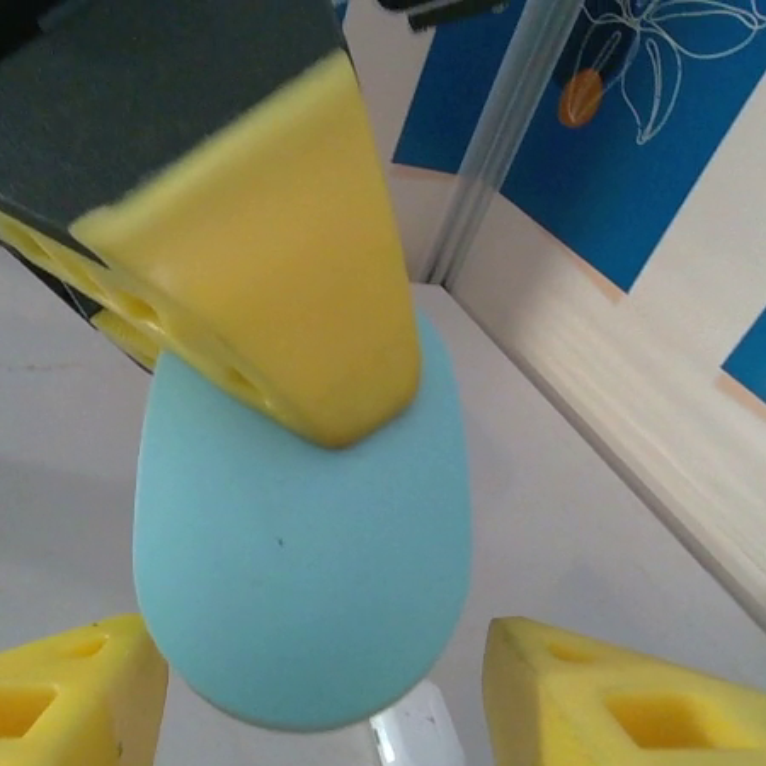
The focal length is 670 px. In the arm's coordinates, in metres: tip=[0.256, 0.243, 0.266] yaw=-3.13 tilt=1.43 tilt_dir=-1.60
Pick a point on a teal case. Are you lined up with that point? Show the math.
Teal case: pixel (303, 571)
Going straight down, the gripper lands at: (326, 647)
Gap right in the picture ≈ -0.009 m
Gap up in the picture ≈ -0.005 m (as if seen from straight overhead; perspective puts the point's pixel above the landing spot)
Picture right, in the arm's axes = (cos(yaw), sin(yaw)) = (cos(-3.13), sin(-3.13)) = (-1.000, -0.012)
Picture up, in the arm's axes = (-sin(yaw), cos(yaw)) = (0.012, -1.000)
Move = gap right * picture right + gap up * picture up = -0.009 * (-1.000, -0.012) + (-0.005) * (0.012, -1.000) = (0.009, 0.005) m
New position = tip + move = (0.256, 0.243) + (0.009, 0.005) = (0.265, 0.248) m
Distance to move = sqrt(0.009^2 + 0.005^2) = 0.010 m
Lined up (within 0.02 m)? 0.010 < 0.02, so yes
